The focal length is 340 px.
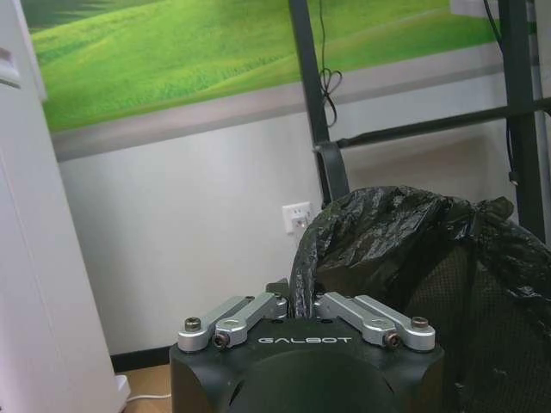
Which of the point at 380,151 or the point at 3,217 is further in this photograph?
the point at 380,151

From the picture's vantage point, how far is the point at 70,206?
1029 mm

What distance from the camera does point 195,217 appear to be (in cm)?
102.8

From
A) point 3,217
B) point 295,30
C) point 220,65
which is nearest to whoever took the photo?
point 3,217

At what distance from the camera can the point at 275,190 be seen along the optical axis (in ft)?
3.32

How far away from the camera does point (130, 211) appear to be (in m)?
1.03

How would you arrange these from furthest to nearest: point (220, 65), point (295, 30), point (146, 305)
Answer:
point (146, 305) → point (220, 65) → point (295, 30)

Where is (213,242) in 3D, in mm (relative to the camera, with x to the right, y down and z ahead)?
(-194, 93, 1038)

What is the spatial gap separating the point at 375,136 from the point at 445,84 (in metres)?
0.44

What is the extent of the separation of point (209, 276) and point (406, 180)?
0.67m

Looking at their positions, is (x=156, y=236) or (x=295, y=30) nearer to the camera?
(x=295, y=30)

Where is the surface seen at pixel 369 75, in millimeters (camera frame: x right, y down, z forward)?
(267, -391, 961)

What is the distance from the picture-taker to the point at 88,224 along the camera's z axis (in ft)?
3.41

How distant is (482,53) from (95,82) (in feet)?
3.65

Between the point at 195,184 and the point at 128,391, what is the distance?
1.927ft

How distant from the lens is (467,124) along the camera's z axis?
701 mm

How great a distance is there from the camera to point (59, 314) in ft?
2.21

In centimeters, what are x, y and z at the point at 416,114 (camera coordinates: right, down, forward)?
(40.6, -28.5, 97.5)

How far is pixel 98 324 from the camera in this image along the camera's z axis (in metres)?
0.80

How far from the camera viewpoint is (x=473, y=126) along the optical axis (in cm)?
97.3

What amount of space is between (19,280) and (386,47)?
3.364 feet

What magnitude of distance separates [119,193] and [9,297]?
1.659 ft

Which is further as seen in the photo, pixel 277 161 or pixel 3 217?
pixel 277 161
